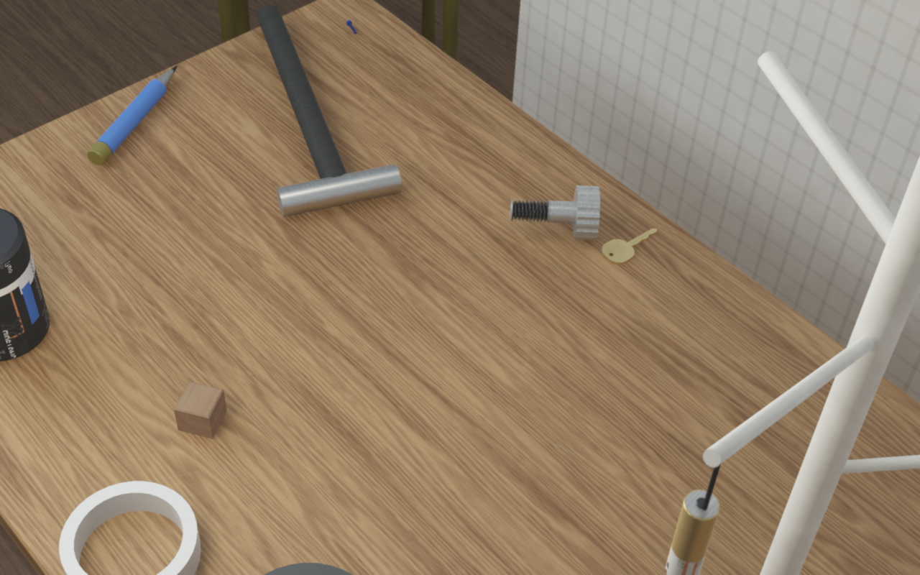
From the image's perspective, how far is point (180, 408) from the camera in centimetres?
101.4

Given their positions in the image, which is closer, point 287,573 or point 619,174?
point 287,573

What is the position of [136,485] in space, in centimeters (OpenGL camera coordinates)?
(-23.5, -14.4, -97.1)

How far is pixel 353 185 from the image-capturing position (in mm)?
1196

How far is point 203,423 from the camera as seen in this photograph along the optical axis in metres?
1.018

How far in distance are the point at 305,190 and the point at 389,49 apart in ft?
0.823

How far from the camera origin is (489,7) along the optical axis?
2.933 meters

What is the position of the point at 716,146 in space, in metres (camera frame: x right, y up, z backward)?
(0.296, 0.163, -1.536)

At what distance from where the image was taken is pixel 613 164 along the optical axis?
1703 mm

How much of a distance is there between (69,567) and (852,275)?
2.991 feet

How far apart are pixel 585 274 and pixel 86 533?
1.539ft

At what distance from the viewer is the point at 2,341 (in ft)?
3.463

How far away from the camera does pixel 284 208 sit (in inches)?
46.56

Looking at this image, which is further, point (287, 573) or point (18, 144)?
point (18, 144)

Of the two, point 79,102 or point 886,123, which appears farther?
point 79,102

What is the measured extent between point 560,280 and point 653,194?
0.545 meters

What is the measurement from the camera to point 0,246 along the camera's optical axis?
3.319 feet
